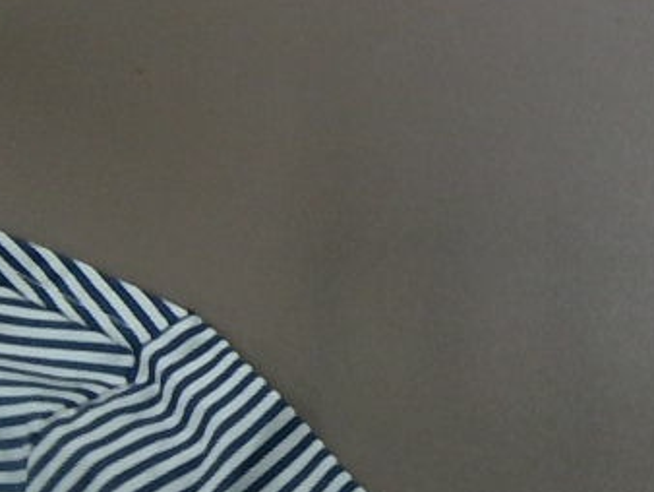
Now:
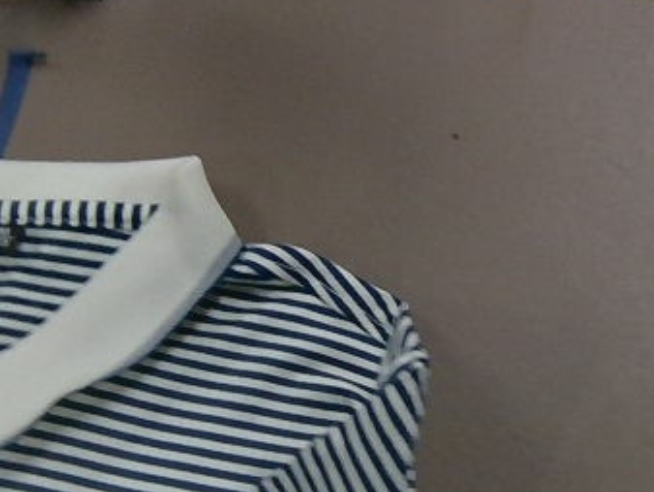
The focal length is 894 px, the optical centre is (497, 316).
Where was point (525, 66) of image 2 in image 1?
out of view
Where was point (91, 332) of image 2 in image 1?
out of view
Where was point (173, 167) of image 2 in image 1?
out of view
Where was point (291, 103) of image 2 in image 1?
out of view
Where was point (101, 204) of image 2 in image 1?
out of view
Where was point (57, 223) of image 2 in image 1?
out of view
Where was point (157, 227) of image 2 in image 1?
out of view
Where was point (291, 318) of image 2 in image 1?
out of view
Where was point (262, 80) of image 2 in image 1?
out of view
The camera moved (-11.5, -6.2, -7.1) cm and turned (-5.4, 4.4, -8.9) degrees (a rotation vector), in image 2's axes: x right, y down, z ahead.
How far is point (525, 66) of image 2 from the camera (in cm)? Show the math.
In image 1: out of view, so can't triangulate
Depth by eye ~ 37.7 cm
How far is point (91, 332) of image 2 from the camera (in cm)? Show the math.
In image 1: out of view, so can't triangulate
Depth by eye ~ 32.7 cm
